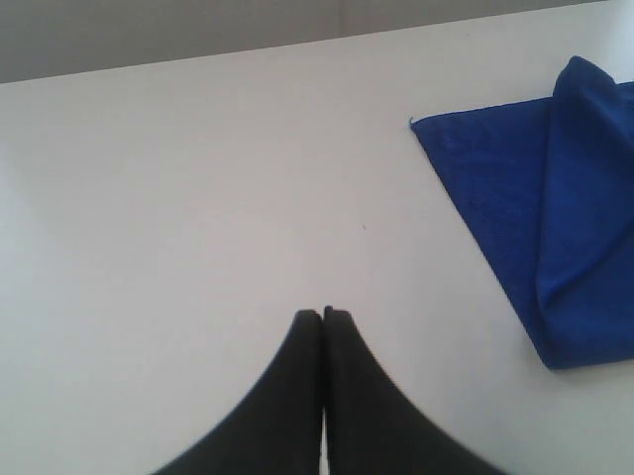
1. Could you estimate how far the surface at <471, 105> is from the camera?
A. 0.557 meters
B. 2.428 meters
C. 1.164 meters
D. 5.068 meters
A
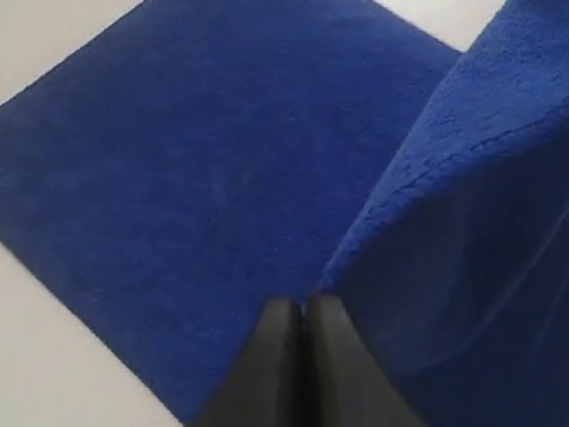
2. Could you estimate how far the surface at <371, 115> is from the camera?
A. 0.425 meters
B. 0.889 meters
A
